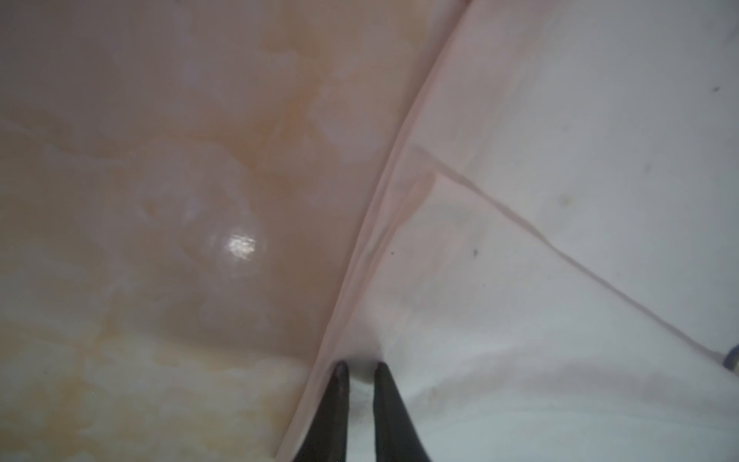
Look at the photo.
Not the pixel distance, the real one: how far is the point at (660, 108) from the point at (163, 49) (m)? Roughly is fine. 0.14 m
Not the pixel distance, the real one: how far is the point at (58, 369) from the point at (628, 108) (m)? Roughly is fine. 0.20 m
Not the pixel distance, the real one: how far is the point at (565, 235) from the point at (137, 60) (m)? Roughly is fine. 0.13 m
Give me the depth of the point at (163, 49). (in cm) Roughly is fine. 6 cm
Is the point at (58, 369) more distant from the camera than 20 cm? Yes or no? no
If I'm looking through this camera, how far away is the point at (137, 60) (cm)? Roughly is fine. 6 cm
